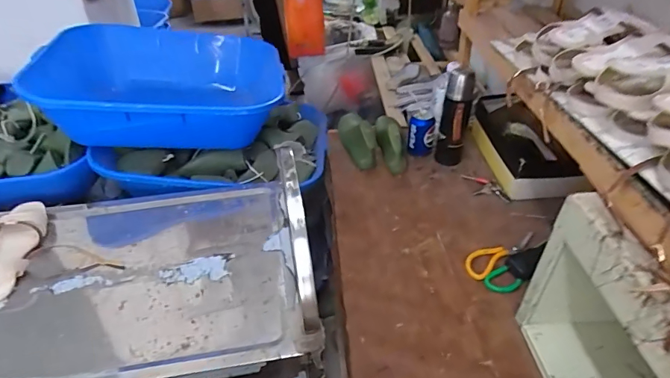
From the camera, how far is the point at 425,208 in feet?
3.191

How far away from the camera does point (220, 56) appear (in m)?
1.412

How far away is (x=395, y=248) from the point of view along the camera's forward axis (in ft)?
2.874

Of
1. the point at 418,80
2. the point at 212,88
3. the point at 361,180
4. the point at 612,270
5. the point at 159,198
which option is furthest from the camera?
the point at 418,80

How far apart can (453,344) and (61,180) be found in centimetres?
100.9

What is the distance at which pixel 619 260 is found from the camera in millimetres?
479

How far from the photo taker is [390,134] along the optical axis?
1048mm

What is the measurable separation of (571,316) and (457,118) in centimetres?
49.0

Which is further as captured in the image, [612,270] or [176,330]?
[176,330]

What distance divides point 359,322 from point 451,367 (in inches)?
6.47

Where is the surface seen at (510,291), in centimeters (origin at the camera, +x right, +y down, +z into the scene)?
(32.5, 19.0, 77.9)

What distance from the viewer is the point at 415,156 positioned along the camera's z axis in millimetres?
1152

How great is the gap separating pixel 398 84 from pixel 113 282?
1124mm

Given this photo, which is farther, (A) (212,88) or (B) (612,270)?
(A) (212,88)

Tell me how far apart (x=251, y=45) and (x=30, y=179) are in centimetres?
73.5

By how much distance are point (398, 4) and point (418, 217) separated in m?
1.471

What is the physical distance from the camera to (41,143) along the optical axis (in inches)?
46.59

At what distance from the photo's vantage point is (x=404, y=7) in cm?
204.2

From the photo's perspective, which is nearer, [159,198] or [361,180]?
[159,198]

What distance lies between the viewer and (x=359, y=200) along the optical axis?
986 millimetres

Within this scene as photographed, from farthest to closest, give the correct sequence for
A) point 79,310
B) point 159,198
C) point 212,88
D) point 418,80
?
point 418,80
point 212,88
point 159,198
point 79,310

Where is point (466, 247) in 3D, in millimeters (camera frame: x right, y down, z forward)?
(272, 121, 869)

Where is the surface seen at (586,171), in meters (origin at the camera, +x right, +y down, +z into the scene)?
(0.339, -0.024, 0.569)
